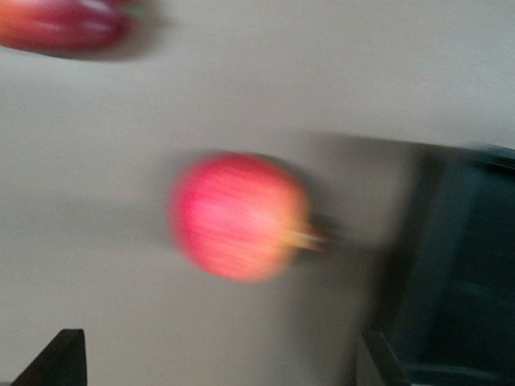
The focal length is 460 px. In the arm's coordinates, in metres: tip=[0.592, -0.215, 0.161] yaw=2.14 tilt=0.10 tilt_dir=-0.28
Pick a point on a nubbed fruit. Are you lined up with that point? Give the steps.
Nubbed fruit: at (236, 218)
Going straight down, the gripper lands at: (245, 265)
Error right in the picture ≈ -0.003 m
Error up in the picture ≈ 0.028 m
Picture right, in the arm's axes = (cos(yaw), sin(yaw)) = (cos(2.14), sin(2.14)) = (-0.539, 0.842)
Picture up, in the arm's axes = (-sin(yaw), cos(yaw)) = (-0.842, -0.539)
Move = error right × picture right + error up × picture up = -0.003 × (-0.539, 0.842) + 0.028 × (-0.842, -0.539) = (-0.022, -0.018) m
Target = tip + move = (0.592, -0.215) + (-0.022, -0.018) = (0.570, -0.233) m
Length of the move = √((-0.022)² + (-0.018)²) = 0.028 m
Lined up (within 0.02 m)? 0.028 ≥ 0.02, so no
